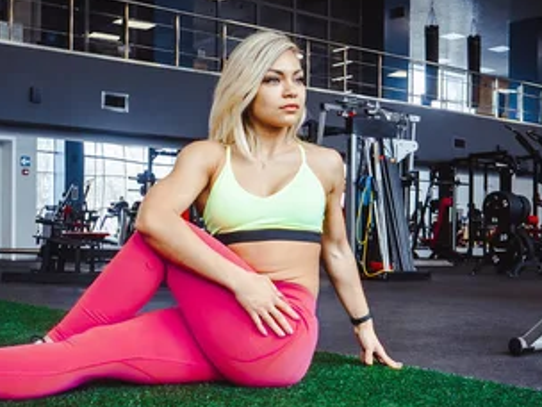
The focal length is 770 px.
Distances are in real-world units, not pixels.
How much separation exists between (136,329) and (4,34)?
978cm

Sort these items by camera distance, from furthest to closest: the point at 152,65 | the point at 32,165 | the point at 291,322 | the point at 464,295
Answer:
1. the point at 32,165
2. the point at 152,65
3. the point at 464,295
4. the point at 291,322

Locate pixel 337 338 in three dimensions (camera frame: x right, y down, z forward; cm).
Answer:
(28, 56, 324)

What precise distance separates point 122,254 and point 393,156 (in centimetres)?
539

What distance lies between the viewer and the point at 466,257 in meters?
9.25

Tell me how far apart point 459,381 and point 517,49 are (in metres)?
16.0

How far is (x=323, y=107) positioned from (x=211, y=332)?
499cm

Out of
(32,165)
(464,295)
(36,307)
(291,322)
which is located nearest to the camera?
(291,322)

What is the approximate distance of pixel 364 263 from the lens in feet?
23.0

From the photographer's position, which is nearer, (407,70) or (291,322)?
(291,322)

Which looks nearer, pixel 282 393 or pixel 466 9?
pixel 282 393

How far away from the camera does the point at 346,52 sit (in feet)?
49.3

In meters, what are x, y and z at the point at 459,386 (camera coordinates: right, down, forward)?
(0.52, 0.50, 2.13)

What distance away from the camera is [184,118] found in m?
11.5

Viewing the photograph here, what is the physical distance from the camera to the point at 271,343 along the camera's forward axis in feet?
6.01

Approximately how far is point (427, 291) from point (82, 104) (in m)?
6.32

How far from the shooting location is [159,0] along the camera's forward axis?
1228cm

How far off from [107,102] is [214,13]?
15.1 feet

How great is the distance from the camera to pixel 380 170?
270 inches

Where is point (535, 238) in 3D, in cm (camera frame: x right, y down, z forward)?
(314, 41, 924)

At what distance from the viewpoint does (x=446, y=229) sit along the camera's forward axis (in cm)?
900

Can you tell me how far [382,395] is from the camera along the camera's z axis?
6.47 ft

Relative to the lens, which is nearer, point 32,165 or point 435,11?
point 32,165
